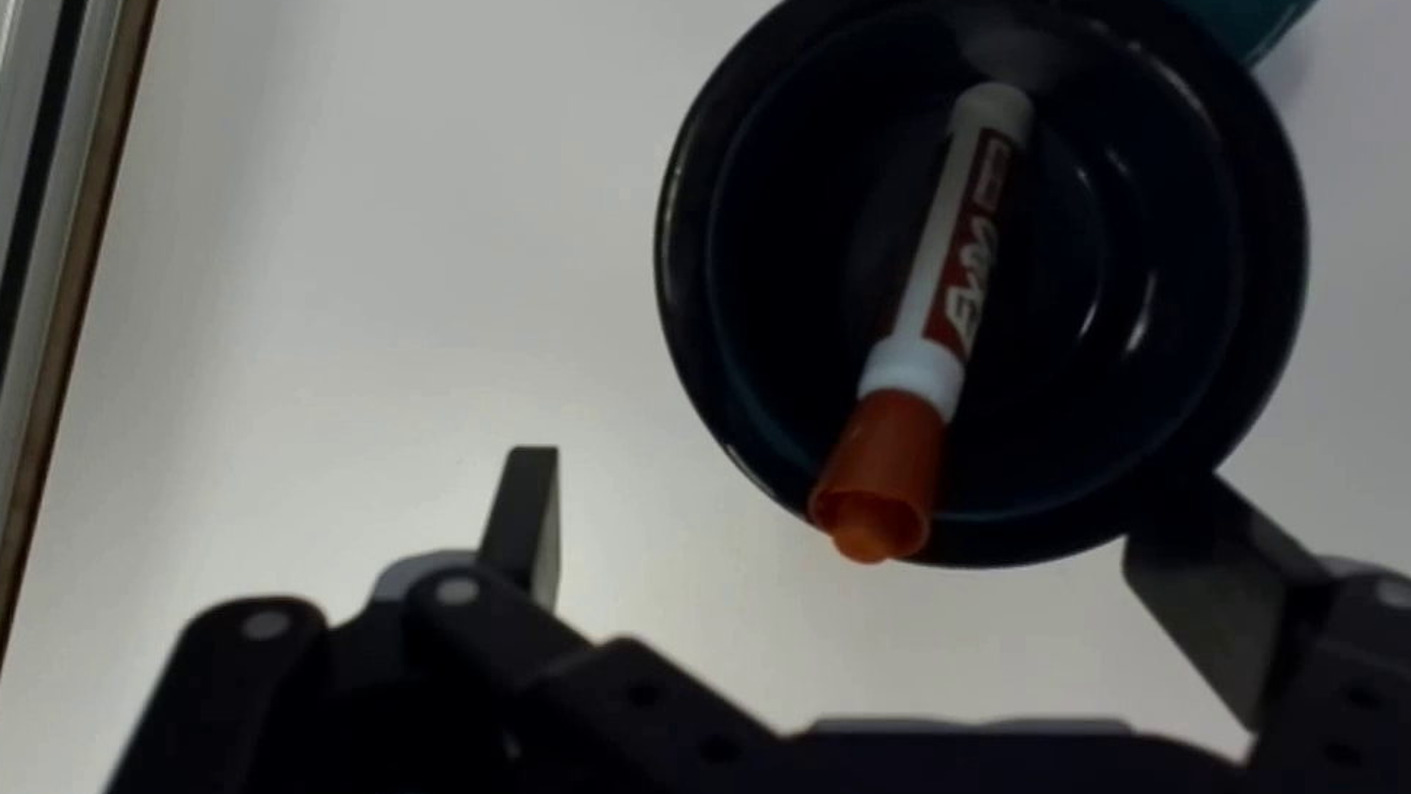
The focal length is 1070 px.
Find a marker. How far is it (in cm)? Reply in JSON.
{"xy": [872, 495], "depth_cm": 16.6}
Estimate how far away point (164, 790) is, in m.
0.086
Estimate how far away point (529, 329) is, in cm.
29.1
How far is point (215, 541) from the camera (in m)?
0.318
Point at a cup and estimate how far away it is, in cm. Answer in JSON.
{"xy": [1144, 306], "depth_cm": 20.4}
